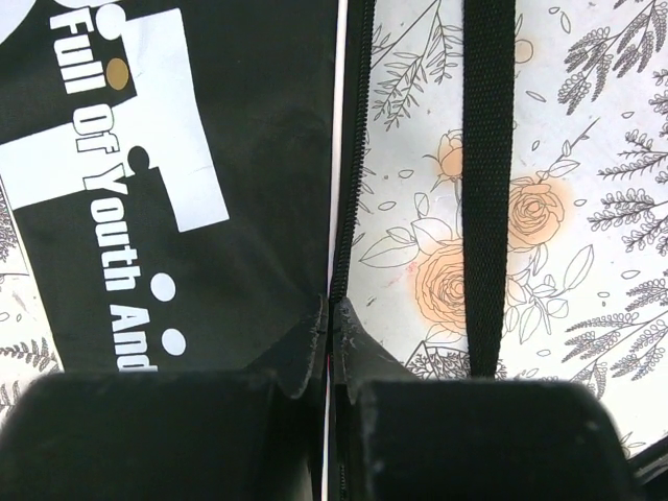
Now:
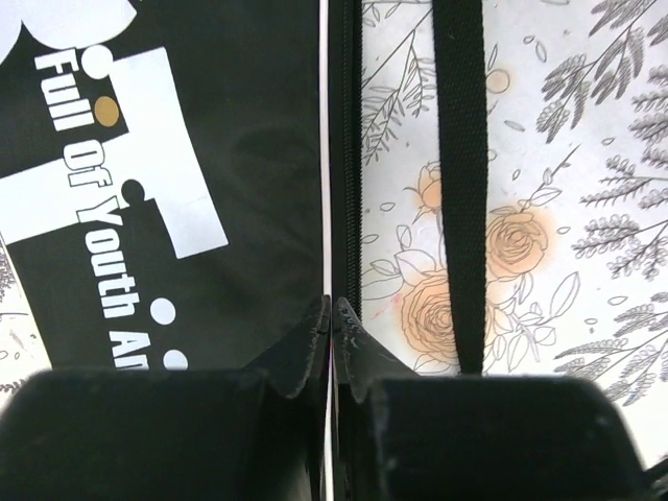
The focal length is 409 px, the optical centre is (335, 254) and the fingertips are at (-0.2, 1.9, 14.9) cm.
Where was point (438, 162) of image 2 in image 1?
[460, 130]
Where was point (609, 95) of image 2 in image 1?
[630, 68]
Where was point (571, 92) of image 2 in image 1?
[593, 64]
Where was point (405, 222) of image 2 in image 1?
[423, 190]
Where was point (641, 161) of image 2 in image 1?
[659, 135]
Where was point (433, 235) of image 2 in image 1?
[451, 204]
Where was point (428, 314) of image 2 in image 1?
[442, 284]
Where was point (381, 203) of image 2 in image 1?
[400, 170]
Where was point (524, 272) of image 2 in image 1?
[539, 244]
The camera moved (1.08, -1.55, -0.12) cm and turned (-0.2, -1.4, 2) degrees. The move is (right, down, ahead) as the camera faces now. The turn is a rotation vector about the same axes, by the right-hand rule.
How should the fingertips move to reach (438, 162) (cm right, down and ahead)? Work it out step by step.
In image 1: (460, 130)
Lens distortion: small
Corrected for the turn = (460, 130) rotated by (0.2, 1.4, -2) degrees = (467, 123)
Parallax in y = 123 − 162 = -39 px
Pixels from centre = 123 − 254 = -131 px
Depth = (focal length × move down − pixels from centre × move ahead) ÷ parallax = (409 × (-1.55) − (-131) × (-0.12)) ÷ (-39) = (-633.95 − 15.72) ÷ (-39) = -649.67 ÷ (-39) = 16.7 cm
Right of the camera = (x − centre x) × depth ÷ focal length = (438 − 335) × 16.7 ÷ 409 = 4.2 cm
Down from the camera = (y − centre y) × depth ÷ focal length = (162 − 254) × 16.7 ÷ 409 = -3.8 cm
Offset = (right, down, depth) − fingertips = (4.2, -3.8, 16.7) − (-0.2, 1.9, 14.9) = (4.4, -5.7, 1.8) cm
Between the fingers? no
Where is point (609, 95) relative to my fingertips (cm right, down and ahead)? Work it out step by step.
In image 1: (630, 68)
Lens distortion: small
Corrected for the turn = (630, 68) rotated by (0.2, 1.4, -2) degrees = (639, 52)
Parallax in y = 52 − 95 = -43 px
Pixels from centre = 52 − 254 = -202 px
Depth = (focal length × move down − pixels from centre × move ahead) ÷ parallax = (409 × (-1.55) − (-202) × (-0.12)) ÷ (-43) = (-633.95 − 24.24) ÷ (-43) = -658.19 ÷ (-43) = 15.3 cm
Right of the camera ≈ 10.4 cm
Down from the camera ≈ -6.0 cm
Offset = (right, down, depth) − fingertips = (10.4, -6.0, 15.3) − (-0.2, 1.9, 14.9) = (10.6, -7.9, 0.4) cm
Between the fingers? no
